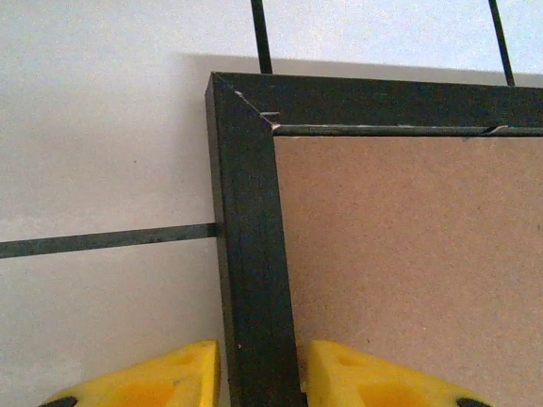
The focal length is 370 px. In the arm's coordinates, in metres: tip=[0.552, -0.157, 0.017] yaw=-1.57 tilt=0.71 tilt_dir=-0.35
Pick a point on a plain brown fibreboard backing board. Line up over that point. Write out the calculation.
Plain brown fibreboard backing board: pixel (424, 242)
Spot straight below the gripper: (265, 359)
Offset right in the image ≈ 0.052 m
Offset up in the image ≈ 0.032 m
Image right, in the arm's axes = (cos(yaw), sin(yaw)) = (cos(-1.57), sin(-1.57)) = (0.001, -1.000)
Image up, in the arm's axes = (-sin(yaw), cos(yaw)) = (1.000, 0.001)
Move = offset right · image right + offset up · image up = 0.052 · (0.001, -1.000) + 0.032 · (1.000, 0.001) = (0.032, -0.052) m
New position = tip + move = (0.552, -0.157) + (0.032, -0.052) = (0.584, -0.209) m
Length of the move = √(0.032² + (-0.052)²) = 0.061 m
Lined up to begin with (within 0.02 m)? 0.061 ≥ 0.02, so no
